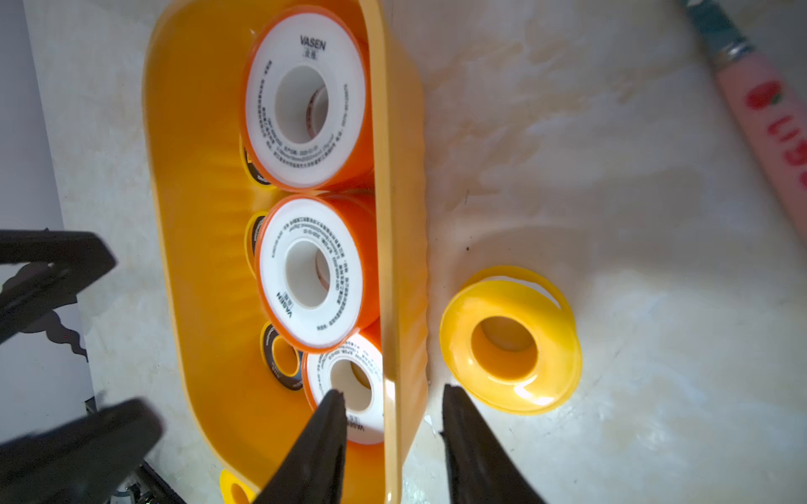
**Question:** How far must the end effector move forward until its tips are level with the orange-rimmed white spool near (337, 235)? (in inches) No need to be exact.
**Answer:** 2 in

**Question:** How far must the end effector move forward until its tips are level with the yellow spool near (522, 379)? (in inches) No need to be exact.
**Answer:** 1 in

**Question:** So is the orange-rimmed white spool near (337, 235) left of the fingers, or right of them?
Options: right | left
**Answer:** left

